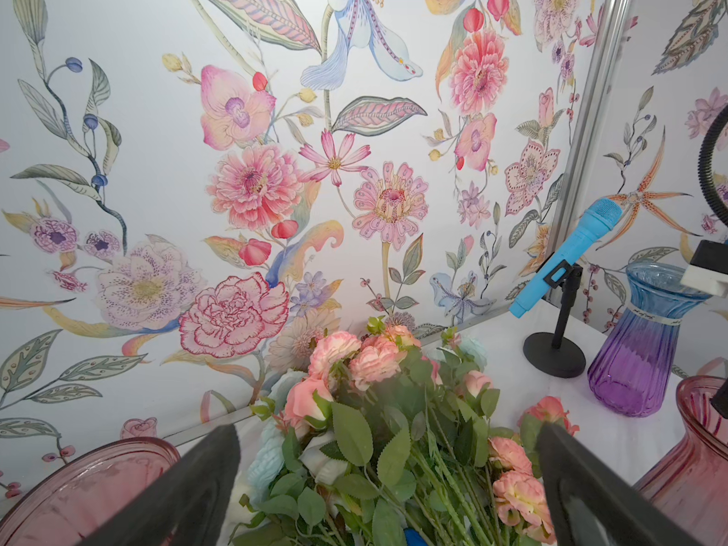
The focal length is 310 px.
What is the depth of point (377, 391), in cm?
39.1
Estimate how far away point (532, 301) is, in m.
0.545
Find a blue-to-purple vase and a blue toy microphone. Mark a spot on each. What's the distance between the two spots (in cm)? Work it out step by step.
Blue-to-purple vase: at (639, 353), depth ≈ 47.0 cm
Blue toy microphone: at (567, 257), depth ≈ 51.7 cm
Difference across the image ≈ 16.1 cm
Depth difference = 51.7 - 47.0 = 4.7 cm
Distance = sqrt(difference across the image^2 + depth difference^2) = sqrt(16.1^2 + 4.7^2) = 16.8 cm
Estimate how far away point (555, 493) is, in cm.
8.6
